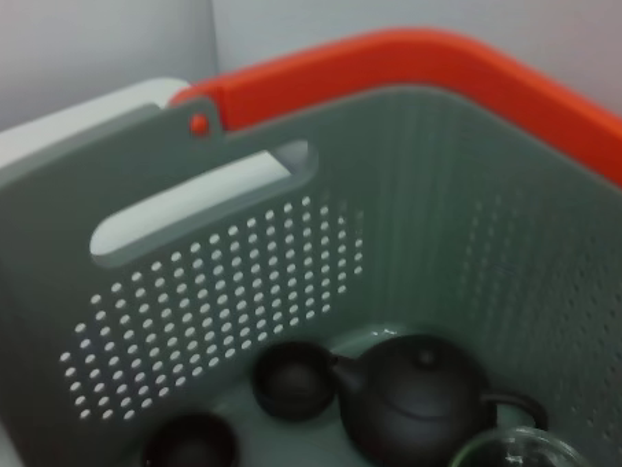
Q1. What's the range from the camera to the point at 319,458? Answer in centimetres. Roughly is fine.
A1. Depth: 44 cm.

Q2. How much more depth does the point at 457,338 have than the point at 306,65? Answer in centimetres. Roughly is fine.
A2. The point at 457,338 is 10 cm farther back.

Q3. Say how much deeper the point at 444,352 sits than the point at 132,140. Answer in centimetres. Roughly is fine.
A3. My estimate is 9 cm.

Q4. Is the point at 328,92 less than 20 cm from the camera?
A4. no

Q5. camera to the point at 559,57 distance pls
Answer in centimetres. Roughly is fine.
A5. Looks like 39 cm.

